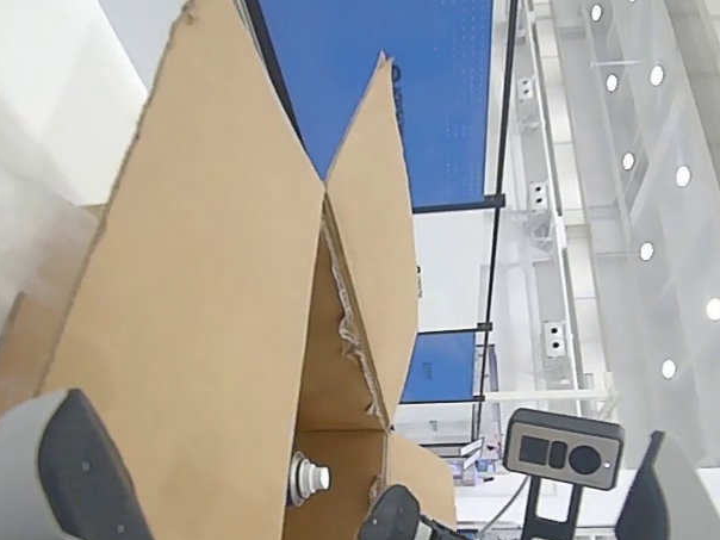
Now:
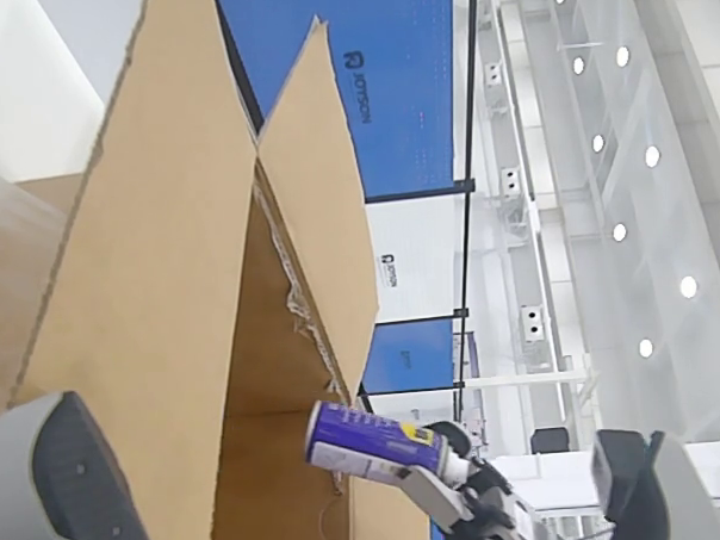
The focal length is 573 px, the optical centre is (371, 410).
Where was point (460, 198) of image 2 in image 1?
[490, 212]
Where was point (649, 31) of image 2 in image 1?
[684, 51]
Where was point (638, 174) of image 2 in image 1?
[668, 194]
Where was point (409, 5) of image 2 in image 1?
[448, 21]
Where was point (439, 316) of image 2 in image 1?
[463, 328]
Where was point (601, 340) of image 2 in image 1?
[623, 359]
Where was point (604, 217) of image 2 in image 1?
[632, 236]
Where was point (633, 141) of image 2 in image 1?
[664, 160]
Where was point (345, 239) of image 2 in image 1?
[393, 265]
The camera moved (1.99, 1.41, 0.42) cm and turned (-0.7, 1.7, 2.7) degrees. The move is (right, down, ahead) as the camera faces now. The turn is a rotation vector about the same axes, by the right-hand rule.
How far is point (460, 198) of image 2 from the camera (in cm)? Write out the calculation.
In image 1: (490, 212)
Lens distortion: small
Without the rotation = (490, 212) rotated by (0.7, -1.7, -2.7) degrees = (463, 200)
Parallax in x = 463 - 460 = 3 px, too small to triangulate
Estimated depth: about 328.5 cm
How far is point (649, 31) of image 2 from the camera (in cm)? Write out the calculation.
In image 1: (684, 51)
Lens distortion: too large to triangulate
Estimated depth: about 742.0 cm
